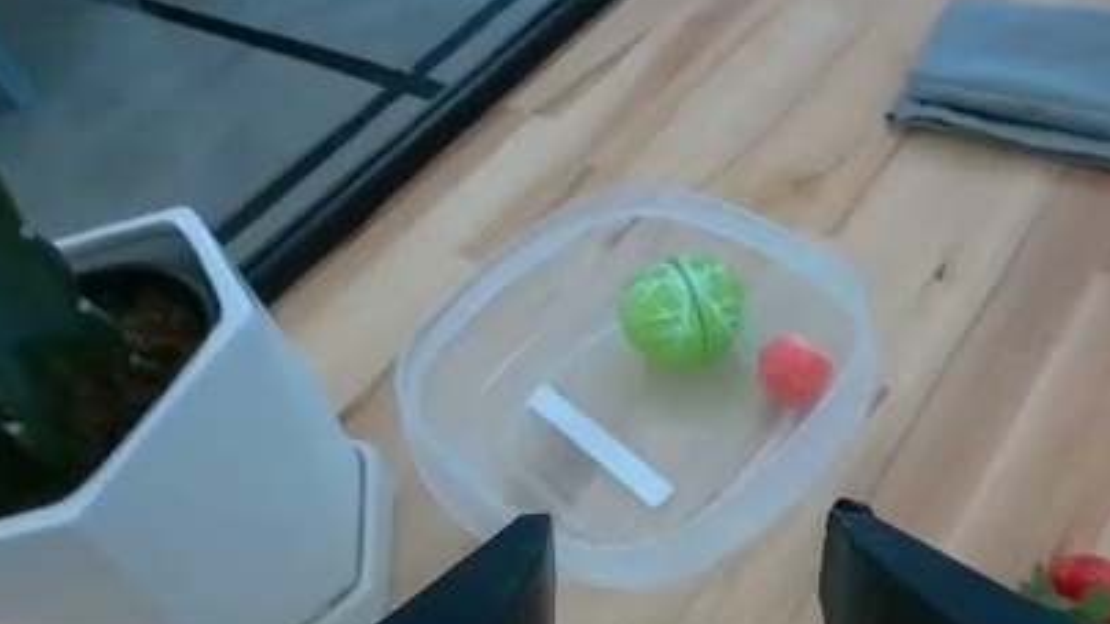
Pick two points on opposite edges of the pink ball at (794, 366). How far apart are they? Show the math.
Physical size ≈ 2.6 cm
Opposite edges: (772, 396), (812, 343)
Size in the image = √((812 − 772)² + (396 − 343)²) = 66 px
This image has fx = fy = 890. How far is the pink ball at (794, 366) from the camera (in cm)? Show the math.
Distance from the camera = focal length × physical size / size in the image = 890 × 2.6 / 66 = 35.1 cm
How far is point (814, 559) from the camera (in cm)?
33.0
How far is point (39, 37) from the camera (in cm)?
302.6
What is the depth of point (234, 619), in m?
0.298
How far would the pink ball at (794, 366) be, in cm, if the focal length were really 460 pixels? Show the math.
Distance from the camera = focal length × physical size / size in the image = 460 × 2.6 / 66 = 18.1 cm
